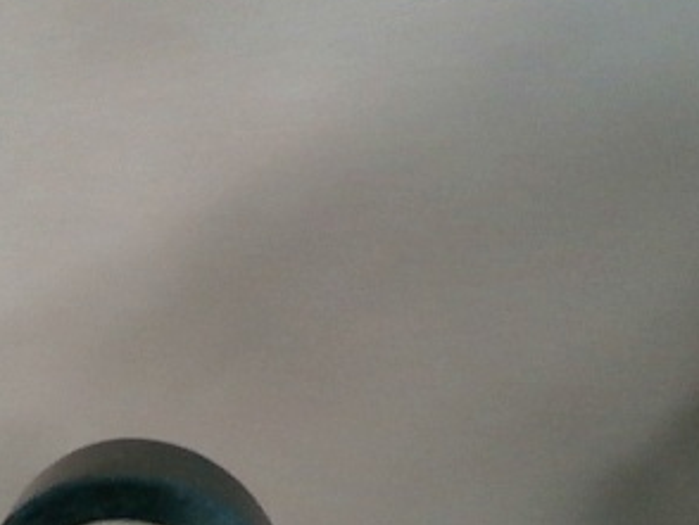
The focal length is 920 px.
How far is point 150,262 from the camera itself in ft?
0.75

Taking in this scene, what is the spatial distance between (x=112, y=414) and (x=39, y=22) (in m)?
0.10

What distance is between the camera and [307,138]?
0.24 meters

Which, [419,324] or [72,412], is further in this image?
[419,324]

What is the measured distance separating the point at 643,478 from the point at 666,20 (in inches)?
5.01

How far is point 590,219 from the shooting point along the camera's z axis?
262 mm

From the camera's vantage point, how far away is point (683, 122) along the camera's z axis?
26.5 centimetres

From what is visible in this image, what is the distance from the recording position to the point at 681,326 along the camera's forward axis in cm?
27.5

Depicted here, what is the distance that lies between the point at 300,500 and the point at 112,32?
13.2 centimetres

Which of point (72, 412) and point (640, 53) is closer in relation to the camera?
point (72, 412)

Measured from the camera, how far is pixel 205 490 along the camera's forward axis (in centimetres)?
13.3

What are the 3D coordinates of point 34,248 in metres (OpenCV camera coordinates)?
(-0.078, -0.004, 0.220)

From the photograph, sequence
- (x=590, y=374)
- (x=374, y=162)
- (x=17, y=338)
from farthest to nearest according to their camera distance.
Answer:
(x=590, y=374) > (x=374, y=162) > (x=17, y=338)

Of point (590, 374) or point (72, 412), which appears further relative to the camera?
point (590, 374)

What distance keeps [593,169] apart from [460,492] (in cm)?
9.5

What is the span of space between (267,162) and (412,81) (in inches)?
1.68

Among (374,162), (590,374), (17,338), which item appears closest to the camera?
(17,338)

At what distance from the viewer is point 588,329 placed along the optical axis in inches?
10.50

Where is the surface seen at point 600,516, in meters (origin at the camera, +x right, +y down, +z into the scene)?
(0.071, 0.073, 0.277)

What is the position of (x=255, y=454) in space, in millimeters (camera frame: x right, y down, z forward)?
(-25, 51, 245)

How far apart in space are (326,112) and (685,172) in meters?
0.10

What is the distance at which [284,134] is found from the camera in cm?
23.4

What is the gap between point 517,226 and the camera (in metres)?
0.26
